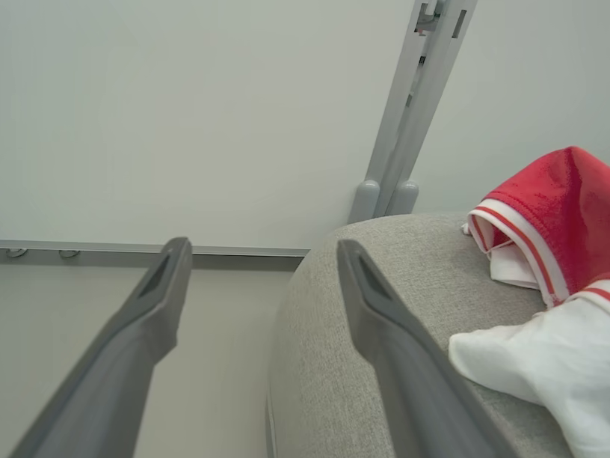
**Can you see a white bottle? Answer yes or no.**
no

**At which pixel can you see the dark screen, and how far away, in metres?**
The camera can't see the dark screen from here.

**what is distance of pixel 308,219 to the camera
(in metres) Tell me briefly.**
It's 0.672 m away.

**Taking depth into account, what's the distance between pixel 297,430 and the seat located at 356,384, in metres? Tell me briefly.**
Roughly 0.080 m in a straight line.

